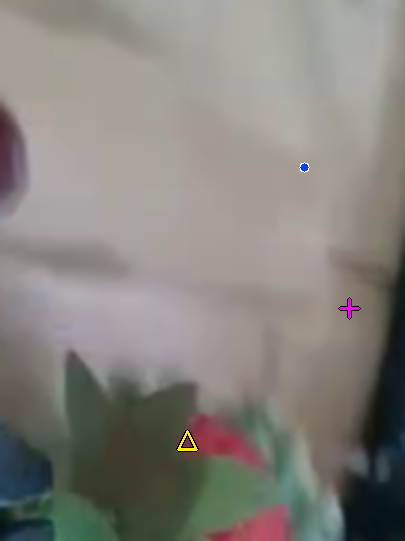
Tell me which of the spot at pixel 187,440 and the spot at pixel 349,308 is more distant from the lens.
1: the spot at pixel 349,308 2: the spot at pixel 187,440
1: the spot at pixel 349,308
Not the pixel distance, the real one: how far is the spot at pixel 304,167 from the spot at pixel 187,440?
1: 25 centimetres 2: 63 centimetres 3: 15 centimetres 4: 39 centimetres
4: 39 centimetres
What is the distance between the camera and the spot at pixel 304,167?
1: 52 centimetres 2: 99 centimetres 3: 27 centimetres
1: 52 centimetres
